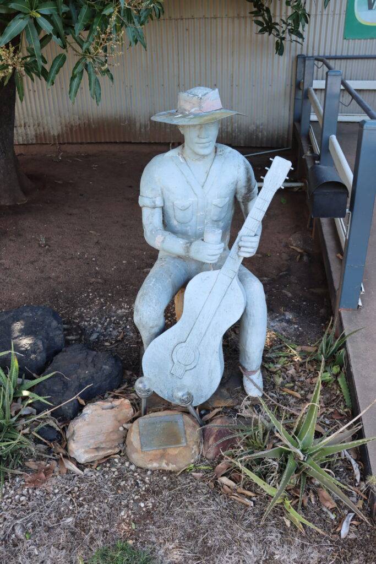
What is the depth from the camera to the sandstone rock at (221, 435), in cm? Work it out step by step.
Edges: (215, 417), (215, 458)
True span across the view ≈ 21.4 cm
Span in the image = 458 - 417 = 41 px
Focal length ≈ 530 px
Distance = focal length · true span / span in the image = 530 · 21.4 / 41 = 276.6 cm
